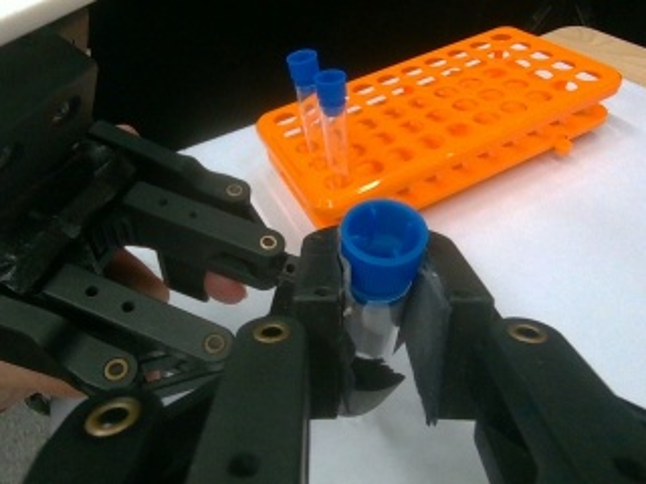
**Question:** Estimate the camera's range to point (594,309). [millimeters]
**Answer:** I'd estimate 237 mm.

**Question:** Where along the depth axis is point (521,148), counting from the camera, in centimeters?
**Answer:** Around 30.9 cm.

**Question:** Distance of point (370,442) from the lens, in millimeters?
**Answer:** Maybe 209 mm.

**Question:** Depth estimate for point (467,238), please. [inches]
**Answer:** 11.2 in from the camera.

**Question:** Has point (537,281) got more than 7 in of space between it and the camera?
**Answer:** yes

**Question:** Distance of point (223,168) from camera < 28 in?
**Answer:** yes

